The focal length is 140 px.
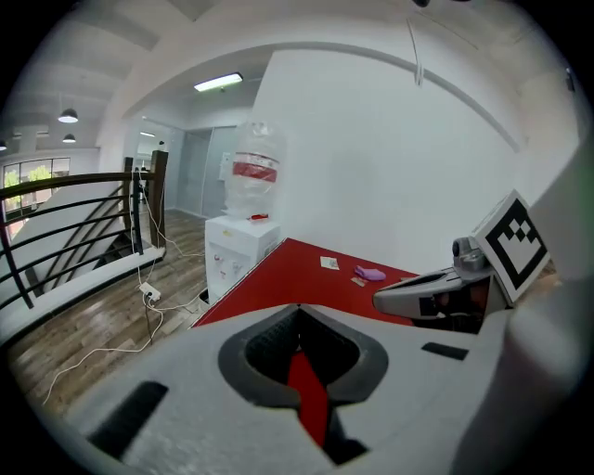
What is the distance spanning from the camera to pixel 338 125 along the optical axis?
0.659 metres

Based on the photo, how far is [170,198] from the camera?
3339mm

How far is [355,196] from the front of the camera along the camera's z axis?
734mm

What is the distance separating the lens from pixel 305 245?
0.822 m

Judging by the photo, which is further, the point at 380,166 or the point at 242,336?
the point at 380,166

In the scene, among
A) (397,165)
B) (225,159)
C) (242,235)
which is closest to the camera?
(242,235)

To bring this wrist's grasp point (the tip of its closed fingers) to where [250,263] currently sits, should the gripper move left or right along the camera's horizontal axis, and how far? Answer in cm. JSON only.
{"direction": "left", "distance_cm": 21.6}

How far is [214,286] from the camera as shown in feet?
2.258

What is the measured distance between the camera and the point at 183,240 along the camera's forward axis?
1977mm

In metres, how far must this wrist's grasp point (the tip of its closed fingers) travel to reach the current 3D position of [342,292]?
0.407

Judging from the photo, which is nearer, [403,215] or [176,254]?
[403,215]

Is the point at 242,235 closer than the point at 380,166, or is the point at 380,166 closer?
the point at 242,235

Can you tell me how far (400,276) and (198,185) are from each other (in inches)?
180.83

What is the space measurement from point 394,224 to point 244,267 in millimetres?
840

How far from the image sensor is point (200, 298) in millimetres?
888

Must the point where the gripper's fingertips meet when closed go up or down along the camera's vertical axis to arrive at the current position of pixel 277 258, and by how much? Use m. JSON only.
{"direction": "down", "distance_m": 0.038}

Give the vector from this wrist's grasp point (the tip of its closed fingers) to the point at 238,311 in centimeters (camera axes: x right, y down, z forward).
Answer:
(-14.7, 12.4, 18.7)

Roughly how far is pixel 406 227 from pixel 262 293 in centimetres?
84.1

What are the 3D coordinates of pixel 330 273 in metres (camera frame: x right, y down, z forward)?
(0.142, 0.153, 0.574)

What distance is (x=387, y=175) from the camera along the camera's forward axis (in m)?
0.666

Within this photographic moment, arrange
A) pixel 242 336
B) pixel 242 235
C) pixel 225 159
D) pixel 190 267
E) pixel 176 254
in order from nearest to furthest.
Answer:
pixel 242 336 < pixel 242 235 < pixel 190 267 < pixel 176 254 < pixel 225 159

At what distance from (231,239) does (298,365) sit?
1.718 ft

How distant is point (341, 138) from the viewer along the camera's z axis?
0.675m

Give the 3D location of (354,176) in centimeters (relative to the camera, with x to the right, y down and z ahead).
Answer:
(31.4, -33.6, 71.0)

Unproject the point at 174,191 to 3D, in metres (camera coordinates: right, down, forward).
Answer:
(-3.810, -1.426, 3.431)

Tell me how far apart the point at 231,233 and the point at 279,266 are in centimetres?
25.6

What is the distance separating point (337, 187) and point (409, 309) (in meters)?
0.735
